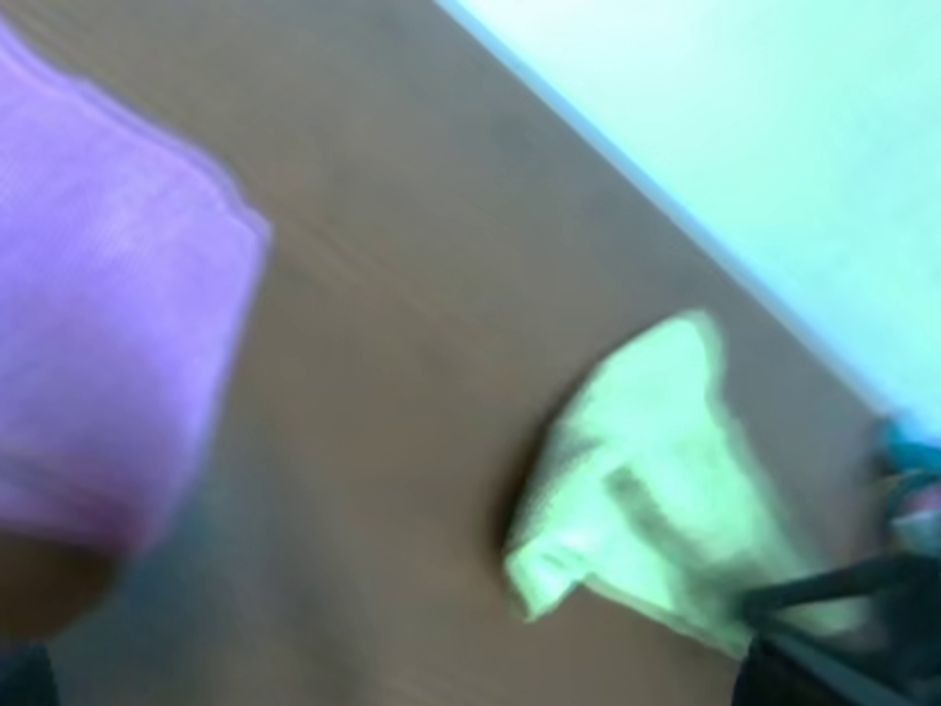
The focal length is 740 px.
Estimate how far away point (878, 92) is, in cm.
59.0
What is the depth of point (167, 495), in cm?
19.0
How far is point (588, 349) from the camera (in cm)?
43.6
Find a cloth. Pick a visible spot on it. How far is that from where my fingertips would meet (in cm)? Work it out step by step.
Where the fingertips would meet: at (374, 674), depth ≈ 9.5 cm
Cloth: at (652, 515), depth ≈ 37.7 cm
Ahead = object depth - fingertip depth = 37.7 - 9.5 = 28.2 cm
Right of the fingertips ≈ 13.9 cm
Down from the fingertips ≈ 1.9 cm
Straight-line distance = √(ahead² + right² + down²) = √(28.2² + 13.9² + 1.9²) = 31.5 cm
